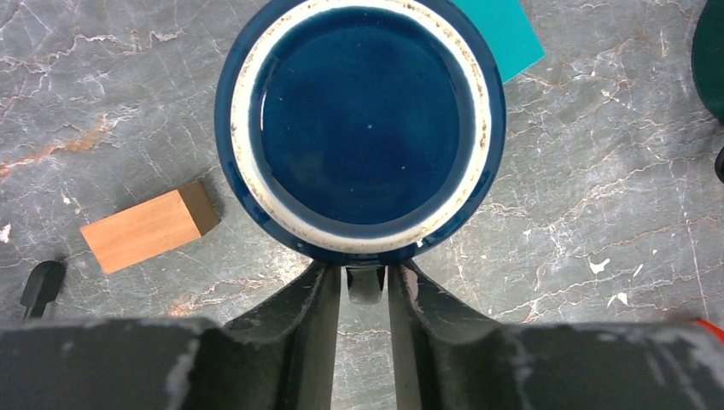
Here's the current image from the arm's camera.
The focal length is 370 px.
Input: Pick farther or closer: relative to the camera, which way must the wooden block at x=149, y=227 move to reach the dark blue mug?
[1] farther
[2] closer
Output: [2]
Input: Relative to the wooden block at x=149, y=227, which way is the dark blue mug in the photo: right or left?
[1] right
[2] left
Output: [1]
Input: On screen, relative to the wooden block at x=149, y=227, is the dark blue mug up or down?
[1] up
[2] down
Output: [1]
